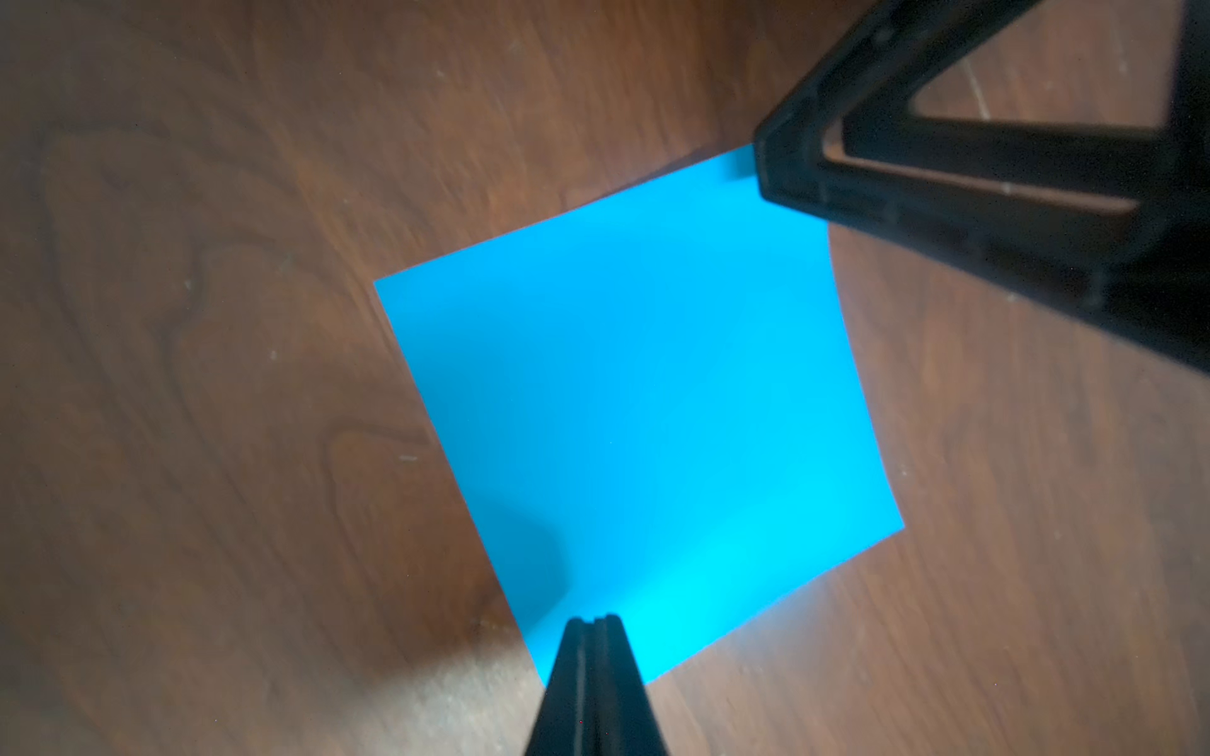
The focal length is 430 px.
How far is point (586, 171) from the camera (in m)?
0.106
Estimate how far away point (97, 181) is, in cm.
8.2
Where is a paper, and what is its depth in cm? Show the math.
Pixel: (628, 355)
Endpoints: (582, 208), (744, 621)
Size in pixels = √((744 - 582)² + (621 - 208)²) = 444 px
Real size ≈ 11.7 cm
Depth = focal length · real size / size in pixels = 430 · 11.7 / 444 = 11.3 cm
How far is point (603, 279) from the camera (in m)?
0.108
